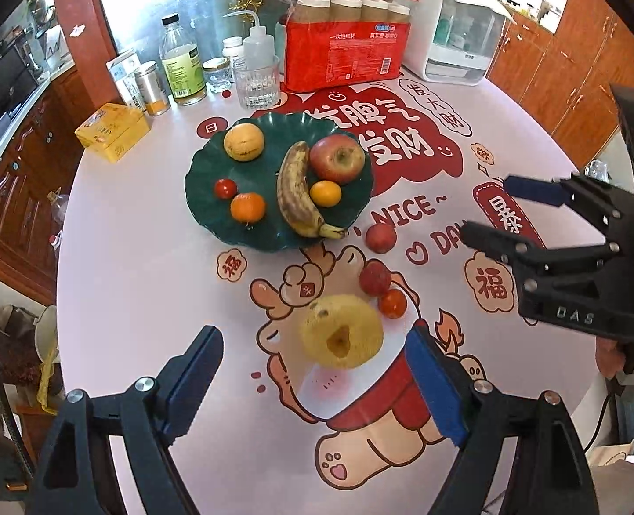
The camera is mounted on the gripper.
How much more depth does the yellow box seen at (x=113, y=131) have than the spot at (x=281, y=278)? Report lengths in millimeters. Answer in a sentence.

The yellow box seen at (x=113, y=131) is more remote from the camera than the spot at (x=281, y=278) by 47 millimeters.

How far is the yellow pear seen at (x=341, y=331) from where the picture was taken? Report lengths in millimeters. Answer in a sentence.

The yellow pear seen at (x=341, y=331) sits 213 millimeters from the camera.

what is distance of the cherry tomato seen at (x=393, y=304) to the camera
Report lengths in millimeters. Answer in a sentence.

The cherry tomato seen at (x=393, y=304) has a depth from the camera of 259 millimeters.

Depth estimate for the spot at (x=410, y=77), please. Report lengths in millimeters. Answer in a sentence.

The camera is separated from the spot at (x=410, y=77) by 528 millimeters.

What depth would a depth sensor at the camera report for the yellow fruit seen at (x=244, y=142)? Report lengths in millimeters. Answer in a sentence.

The z-distance from the camera to the yellow fruit seen at (x=244, y=142) is 317 millimeters.

